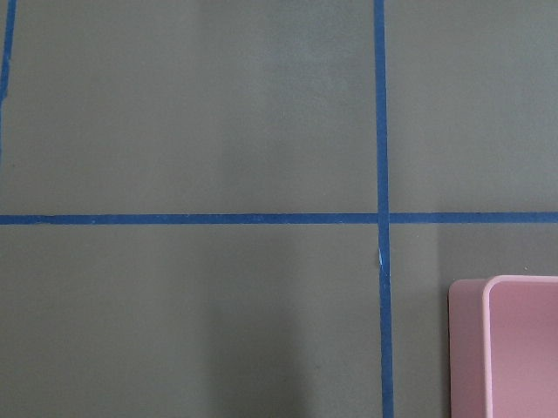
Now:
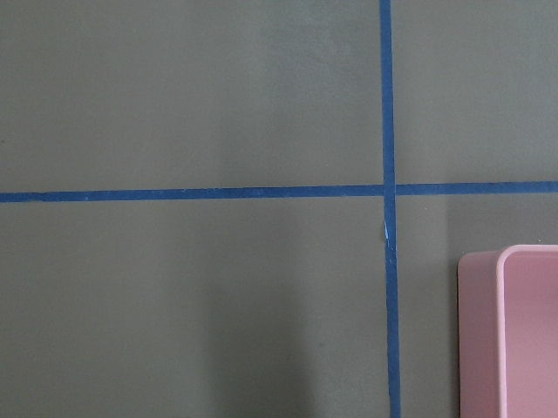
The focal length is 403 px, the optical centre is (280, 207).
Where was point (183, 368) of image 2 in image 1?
[183, 389]
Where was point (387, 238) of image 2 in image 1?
[381, 264]
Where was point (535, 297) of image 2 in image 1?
[522, 322]
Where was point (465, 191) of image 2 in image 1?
[455, 220]
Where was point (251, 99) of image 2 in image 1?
[253, 130]
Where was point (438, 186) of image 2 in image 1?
[430, 215]
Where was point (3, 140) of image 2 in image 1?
[15, 165]
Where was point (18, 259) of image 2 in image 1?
[25, 280]
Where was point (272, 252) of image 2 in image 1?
[271, 277]
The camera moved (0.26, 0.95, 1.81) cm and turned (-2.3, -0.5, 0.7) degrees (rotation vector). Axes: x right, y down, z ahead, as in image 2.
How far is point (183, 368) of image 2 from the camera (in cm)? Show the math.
In image 1: (183, 389)
Lens distortion: small
Corrected for the turn = (183, 389) rotated by (2.3, 0.5, -0.7) degrees = (190, 371)
Disparity in x = 190 - 183 = 7 px, too small to triangulate
Depth ≈ 37.4 cm
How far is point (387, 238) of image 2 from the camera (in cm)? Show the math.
In image 1: (381, 264)
Lens distortion: small
Corrected for the turn = (381, 264) rotated by (2.3, 0.5, -0.7) degrees = (385, 246)
Disparity in y = 246 - 238 = 8 px, too small to triangulate
Depth ≈ 36.5 cm
